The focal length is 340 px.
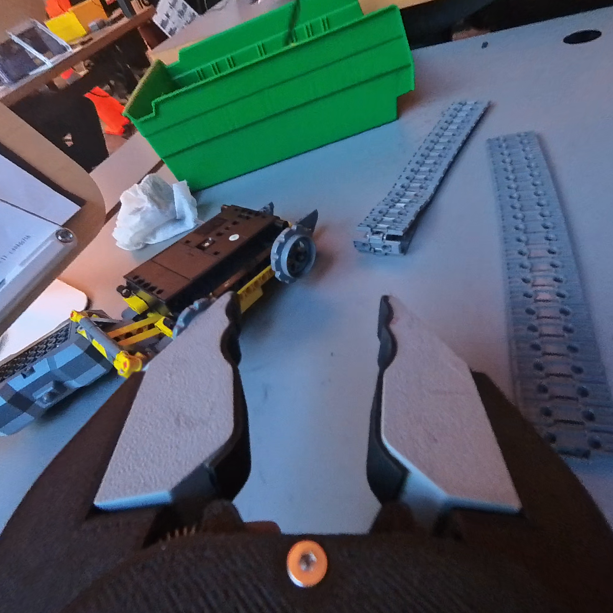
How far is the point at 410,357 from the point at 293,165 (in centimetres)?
35.9

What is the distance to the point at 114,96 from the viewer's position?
2.956m

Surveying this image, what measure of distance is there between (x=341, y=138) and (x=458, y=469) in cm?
40.9

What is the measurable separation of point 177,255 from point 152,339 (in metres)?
0.062

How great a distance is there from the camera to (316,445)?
0.183m

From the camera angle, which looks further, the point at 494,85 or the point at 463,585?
the point at 494,85

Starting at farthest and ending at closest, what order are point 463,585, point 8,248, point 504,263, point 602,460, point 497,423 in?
point 8,248
point 504,263
point 602,460
point 497,423
point 463,585

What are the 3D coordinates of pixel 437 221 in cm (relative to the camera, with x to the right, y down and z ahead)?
(10.4, -6.6, 27.0)

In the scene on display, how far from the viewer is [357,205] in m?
0.317

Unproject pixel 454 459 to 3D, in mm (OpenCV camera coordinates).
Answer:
(30, 31, 66)

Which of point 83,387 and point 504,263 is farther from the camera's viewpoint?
point 83,387

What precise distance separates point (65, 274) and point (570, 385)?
47.3 cm

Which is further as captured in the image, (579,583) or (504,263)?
(504,263)

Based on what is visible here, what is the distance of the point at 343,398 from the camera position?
0.644 feet

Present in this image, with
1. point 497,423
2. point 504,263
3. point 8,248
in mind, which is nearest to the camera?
point 497,423

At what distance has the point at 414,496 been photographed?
6.4 centimetres

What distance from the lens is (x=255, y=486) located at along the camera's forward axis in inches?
7.00

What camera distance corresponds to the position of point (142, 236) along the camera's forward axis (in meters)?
0.371

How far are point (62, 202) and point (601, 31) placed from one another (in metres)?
0.582

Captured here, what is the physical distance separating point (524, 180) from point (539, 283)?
0.107 metres

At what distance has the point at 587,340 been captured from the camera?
0.171 meters

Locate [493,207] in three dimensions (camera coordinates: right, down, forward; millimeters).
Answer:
(144, -75, 264)

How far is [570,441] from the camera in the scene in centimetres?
14.4
